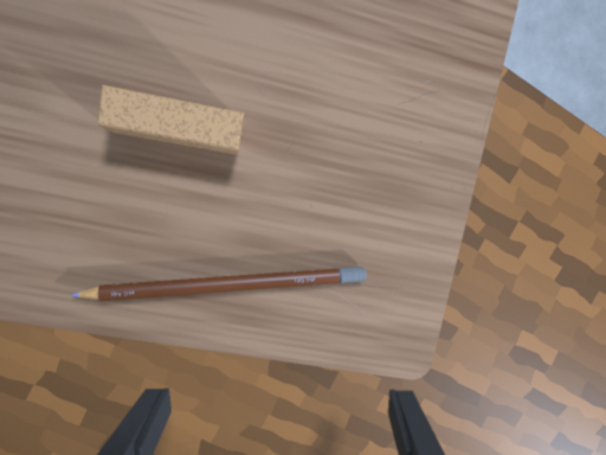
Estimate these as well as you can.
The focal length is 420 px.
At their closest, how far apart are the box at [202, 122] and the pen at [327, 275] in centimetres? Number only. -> 6
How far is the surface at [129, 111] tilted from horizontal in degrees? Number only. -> 0
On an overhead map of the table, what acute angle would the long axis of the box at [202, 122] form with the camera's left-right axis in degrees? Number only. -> 10
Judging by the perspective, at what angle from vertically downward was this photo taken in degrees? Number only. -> 11
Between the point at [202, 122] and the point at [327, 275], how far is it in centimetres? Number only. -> 9
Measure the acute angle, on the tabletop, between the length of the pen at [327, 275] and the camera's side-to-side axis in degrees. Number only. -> 2
